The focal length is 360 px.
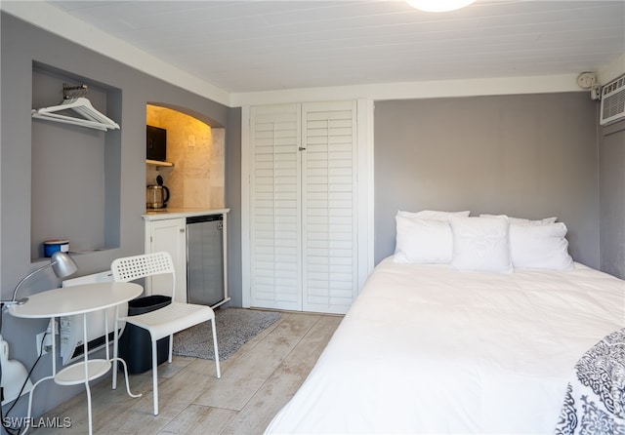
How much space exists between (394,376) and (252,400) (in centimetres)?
121

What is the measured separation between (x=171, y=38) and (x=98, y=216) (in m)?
1.29

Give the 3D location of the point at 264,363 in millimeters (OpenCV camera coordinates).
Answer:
(-336, 1014, 2525)

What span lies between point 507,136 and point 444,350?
264 centimetres

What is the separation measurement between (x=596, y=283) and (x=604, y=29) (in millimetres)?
1559

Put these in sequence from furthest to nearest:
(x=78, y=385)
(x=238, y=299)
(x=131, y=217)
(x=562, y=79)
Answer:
(x=238, y=299), (x=562, y=79), (x=131, y=217), (x=78, y=385)

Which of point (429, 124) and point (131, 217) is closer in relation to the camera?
point (131, 217)

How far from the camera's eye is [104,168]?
8.26 ft

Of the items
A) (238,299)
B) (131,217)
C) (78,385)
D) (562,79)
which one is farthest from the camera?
(238,299)

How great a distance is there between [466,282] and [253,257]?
2.24 m

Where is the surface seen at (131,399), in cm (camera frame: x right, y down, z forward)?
(-104, 104, 208)

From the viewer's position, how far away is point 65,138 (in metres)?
2.24

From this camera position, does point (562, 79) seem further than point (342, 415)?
Yes

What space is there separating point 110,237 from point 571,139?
12.3 ft

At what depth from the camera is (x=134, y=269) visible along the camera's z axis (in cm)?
234

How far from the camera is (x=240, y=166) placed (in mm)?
3797

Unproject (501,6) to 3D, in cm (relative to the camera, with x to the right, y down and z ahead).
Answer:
(103, -115, 198)

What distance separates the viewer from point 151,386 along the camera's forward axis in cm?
221

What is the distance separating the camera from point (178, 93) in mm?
3037

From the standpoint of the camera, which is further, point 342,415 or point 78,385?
point 78,385

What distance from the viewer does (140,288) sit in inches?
78.4

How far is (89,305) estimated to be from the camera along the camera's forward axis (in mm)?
1647

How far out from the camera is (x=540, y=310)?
1.65 meters
